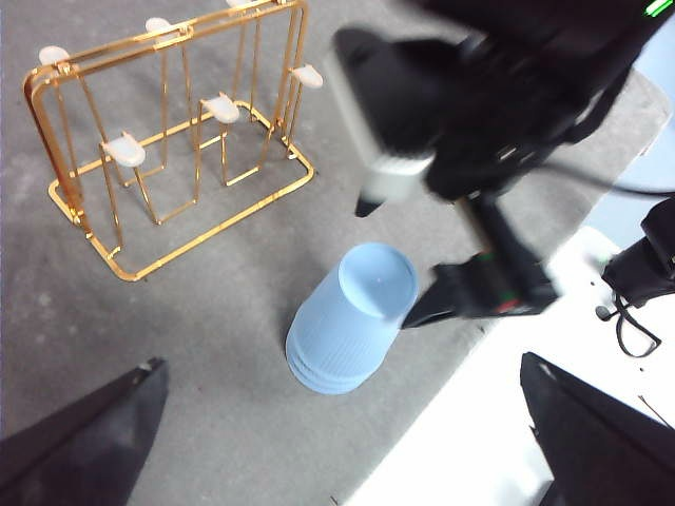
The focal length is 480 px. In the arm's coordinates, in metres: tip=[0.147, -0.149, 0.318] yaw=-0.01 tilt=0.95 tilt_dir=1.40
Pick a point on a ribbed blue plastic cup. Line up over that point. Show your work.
Ribbed blue plastic cup: pixel (345, 327)
Spot straight below the gripper: (266, 502)
Gap right in the image ≈ 0.037 m
Gap up in the image ≈ 0.094 m
Image right, in the arm's axes = (cos(yaw), sin(yaw)) = (cos(-0.01), sin(-0.01)) = (1.000, -0.010)
Image up, in the arm's axes = (-sin(yaw), cos(yaw)) = (0.010, 1.000)
Move = gap right × image right + gap up × image up = 0.037 × (1.000, -0.010) + 0.094 × (0.010, 1.000) = (0.038, 0.094) m
Goal = tip + move = (0.147, -0.149) + (0.038, 0.094) = (0.185, -0.055) m
Length of the move = √(0.038² + 0.094²) = 0.101 m
Lined up to begin with (within 0.02 m)? 0.101 ≥ 0.02, so no
